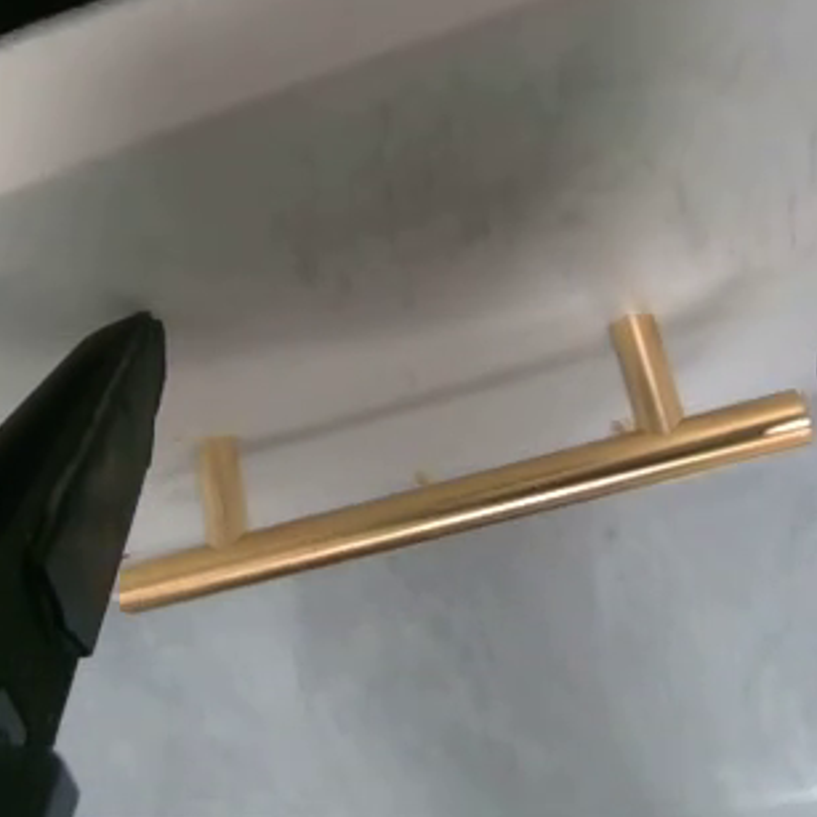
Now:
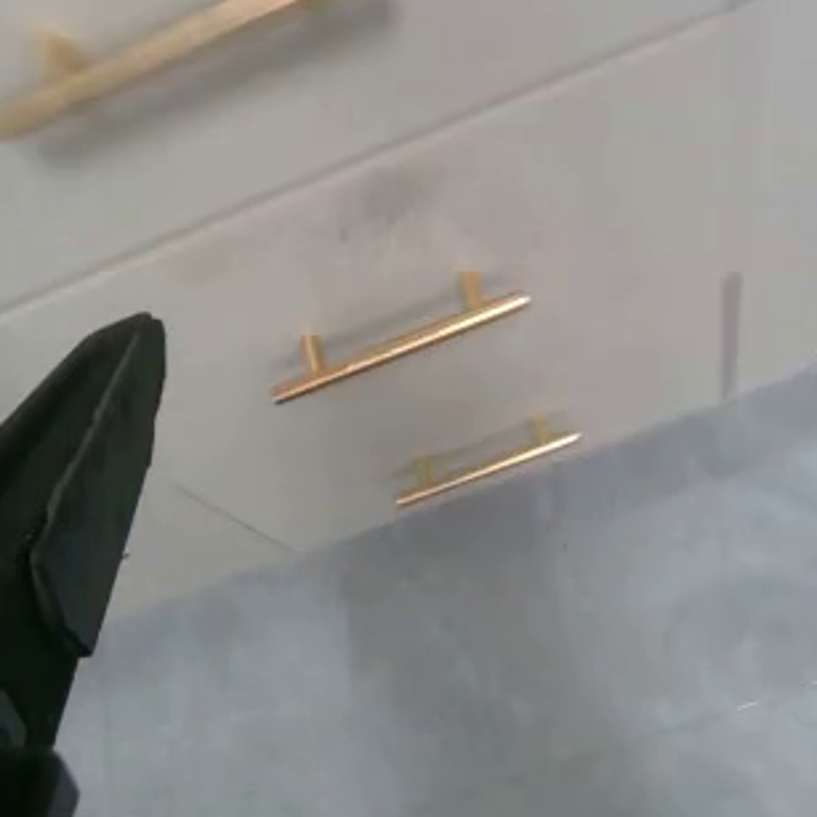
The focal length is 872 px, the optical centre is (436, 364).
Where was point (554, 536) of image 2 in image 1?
[586, 517]
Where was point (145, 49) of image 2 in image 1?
out of view
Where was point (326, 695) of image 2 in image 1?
[262, 705]
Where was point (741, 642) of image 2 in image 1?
out of view
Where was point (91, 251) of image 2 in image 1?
out of view
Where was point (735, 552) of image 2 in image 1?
out of view
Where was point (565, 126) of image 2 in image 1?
out of view
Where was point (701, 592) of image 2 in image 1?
[790, 615]
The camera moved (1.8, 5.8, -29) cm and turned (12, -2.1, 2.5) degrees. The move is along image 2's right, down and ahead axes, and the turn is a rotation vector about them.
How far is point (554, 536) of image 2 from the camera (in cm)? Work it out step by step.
Match in image 1: (586, 517)
Lens distortion: small
Without the rotation = (586, 517) rotated by (-12, 2.1, -2.5) degrees = (641, 709)
Parallax in y = 709 - 536 = 173 px
Pixels from centre = 709 - 364 = 345 px
Depth = (focal length * move down - pixels from centre * move ahead) / parallax = (872 * 5.8 - 345 * (-29)) / 173 = (5057.6 - (-10005)) / 173 = 15062.6 / 173 = 87.1 cm
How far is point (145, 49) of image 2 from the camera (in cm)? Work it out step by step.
Match in image 1: out of view, so can't triangulate
Estimated depth: about 31.0 cm
